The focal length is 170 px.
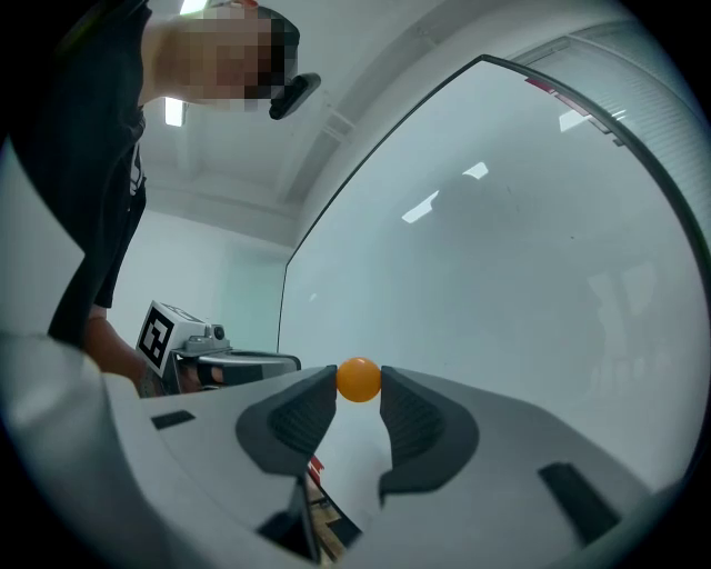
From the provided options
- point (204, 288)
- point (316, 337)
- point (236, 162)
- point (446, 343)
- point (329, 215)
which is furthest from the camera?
point (236, 162)

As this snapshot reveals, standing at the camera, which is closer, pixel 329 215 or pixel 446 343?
pixel 446 343

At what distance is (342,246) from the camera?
1.326ft

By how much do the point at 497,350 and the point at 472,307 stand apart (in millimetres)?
48

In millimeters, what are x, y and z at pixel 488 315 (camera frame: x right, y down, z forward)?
(123, 30, 133)

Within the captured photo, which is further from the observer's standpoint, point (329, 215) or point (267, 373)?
point (329, 215)

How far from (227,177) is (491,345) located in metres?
3.407

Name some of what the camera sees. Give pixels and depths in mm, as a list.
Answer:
- small orange ball-shaped magnet (358, 379): 100 mm
- pale whiteboard (501, 257): 130 mm

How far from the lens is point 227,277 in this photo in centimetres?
166.7

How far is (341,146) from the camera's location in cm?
171.9

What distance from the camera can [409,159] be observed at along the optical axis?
0.258 meters

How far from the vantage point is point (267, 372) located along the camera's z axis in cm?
14.3

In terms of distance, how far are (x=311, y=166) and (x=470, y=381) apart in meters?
2.747

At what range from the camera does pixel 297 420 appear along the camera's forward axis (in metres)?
0.065

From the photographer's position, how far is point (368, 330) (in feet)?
0.893

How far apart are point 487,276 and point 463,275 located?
0.025 m

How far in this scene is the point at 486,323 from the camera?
0.133 m

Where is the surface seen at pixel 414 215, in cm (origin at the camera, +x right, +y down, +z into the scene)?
(8.6, -10.2, 23.2)
